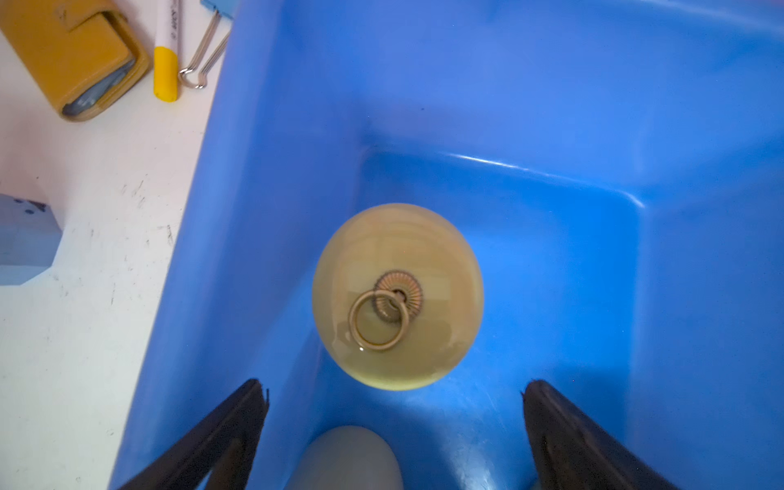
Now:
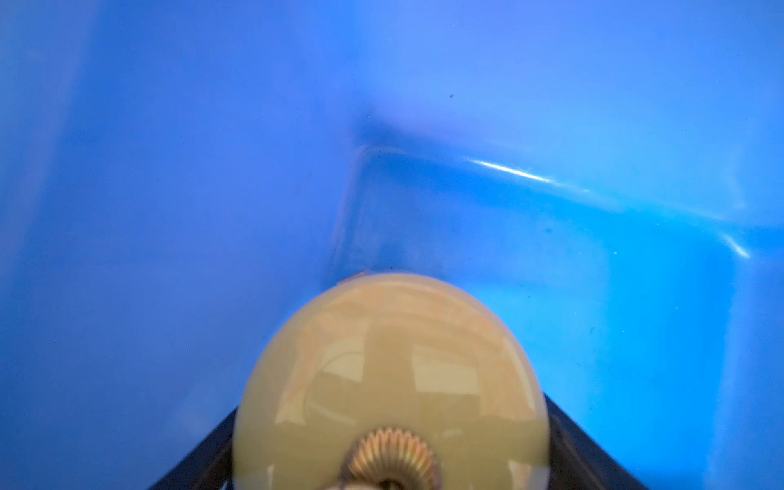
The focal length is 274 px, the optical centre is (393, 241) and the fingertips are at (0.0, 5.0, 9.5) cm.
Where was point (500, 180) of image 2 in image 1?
[464, 164]
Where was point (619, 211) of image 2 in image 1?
[553, 182]
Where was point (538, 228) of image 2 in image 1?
[495, 196]
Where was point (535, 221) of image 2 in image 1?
[492, 191]
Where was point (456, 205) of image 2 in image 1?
[434, 183]
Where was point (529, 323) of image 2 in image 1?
[499, 258]
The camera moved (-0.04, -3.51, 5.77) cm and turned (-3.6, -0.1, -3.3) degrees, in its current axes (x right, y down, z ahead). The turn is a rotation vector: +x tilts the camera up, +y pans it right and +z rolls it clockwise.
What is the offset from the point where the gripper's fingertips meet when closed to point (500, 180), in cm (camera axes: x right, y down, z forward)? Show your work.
Match in image 1: (464, 164)
Lens distortion: small, but non-square pixels can throw off triangulation
Depth by eye ≈ 15.9 cm
Right of the camera ≈ 6.2 cm
Down from the camera ≈ -3.3 cm
From the fingertips = (right, down, depth) - fingertips = (6.2, -3.3, 15.9) - (0.0, 5.0, 9.5) = (6.2, -8.3, 6.4) cm
Between the fingers? no
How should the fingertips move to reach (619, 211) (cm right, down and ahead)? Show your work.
Match in image 1: (553, 182)
Lens distortion: small
With the camera's turn undone = (553, 182) rotated by (3.6, 0.1, 3.3) degrees = (560, 173)
Shift in x = 560 - 619 = -59 px
Pixels from centre = 560 - 393 = 167 px
Depth = (focal length × move right - pixels from centre × move ahead) / shift = (274 × (-0.04) - 167 × 5.77) / (-59) = (-10.96 - 963.59) / (-59) = -974.55 / (-59) = 16.5 cm
Right of the camera = (x - centre x) × depth / focal length = (619 - 393) × 16.5 / 274 = 13.6 cm
Down from the camera = (y - centre y) × depth / focal length = (211 - 241) × 16.5 / 274 = -1.8 cm
From the fingertips = (right, down, depth) - fingertips = (13.6, -1.8, 16.5) - (0.0, 5.0, 9.5) = (13.6, -6.8, 7.0) cm
Between the fingers? no
